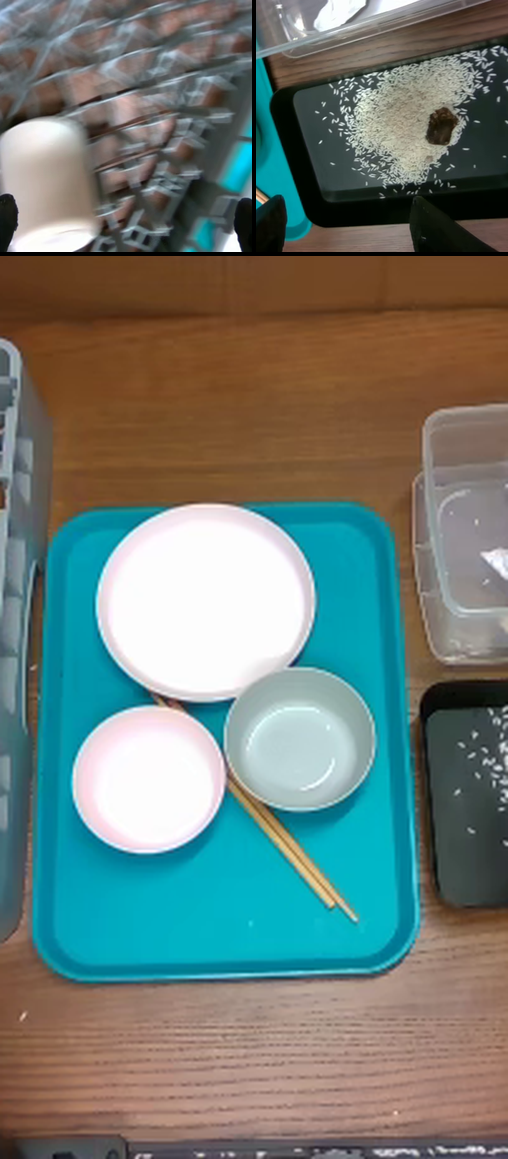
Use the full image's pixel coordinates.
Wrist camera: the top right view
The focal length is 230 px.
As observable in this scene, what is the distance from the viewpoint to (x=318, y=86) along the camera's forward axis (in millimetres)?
273

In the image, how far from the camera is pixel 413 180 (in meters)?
0.305

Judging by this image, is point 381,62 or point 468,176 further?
point 468,176

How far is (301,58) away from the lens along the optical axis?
265 millimetres

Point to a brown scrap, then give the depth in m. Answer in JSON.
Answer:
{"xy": [441, 125], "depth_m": 0.266}

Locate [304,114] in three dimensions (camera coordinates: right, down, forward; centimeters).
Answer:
(-10.1, -1.4, 28.5)

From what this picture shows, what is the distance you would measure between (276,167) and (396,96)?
199 millimetres

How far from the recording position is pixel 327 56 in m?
0.263

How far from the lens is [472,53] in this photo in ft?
0.834

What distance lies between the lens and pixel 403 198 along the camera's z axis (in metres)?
0.313

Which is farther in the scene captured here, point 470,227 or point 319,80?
point 470,227

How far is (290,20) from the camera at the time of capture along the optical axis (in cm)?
24.4

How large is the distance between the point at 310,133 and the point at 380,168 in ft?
0.340

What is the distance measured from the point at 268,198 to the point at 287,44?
265mm

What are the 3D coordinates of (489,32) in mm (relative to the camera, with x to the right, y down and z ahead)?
(108, -96, 249)

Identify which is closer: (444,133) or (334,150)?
(444,133)

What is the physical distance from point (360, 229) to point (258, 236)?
30.4 cm

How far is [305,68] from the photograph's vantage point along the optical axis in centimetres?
27.0
